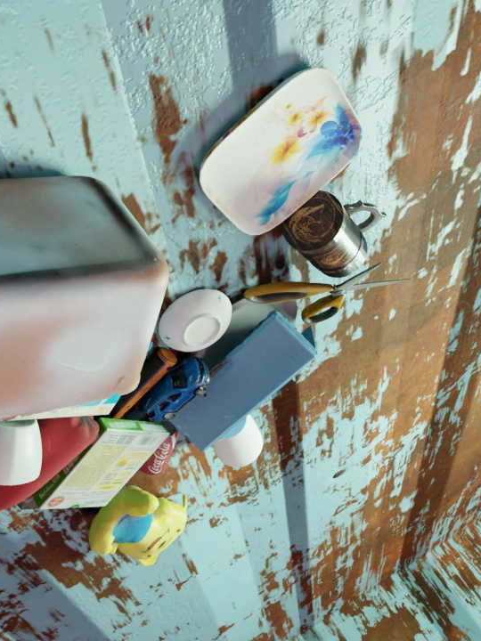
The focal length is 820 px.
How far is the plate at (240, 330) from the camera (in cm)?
117.4
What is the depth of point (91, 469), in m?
1.14
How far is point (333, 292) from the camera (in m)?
1.10
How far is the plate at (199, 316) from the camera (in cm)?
107.3
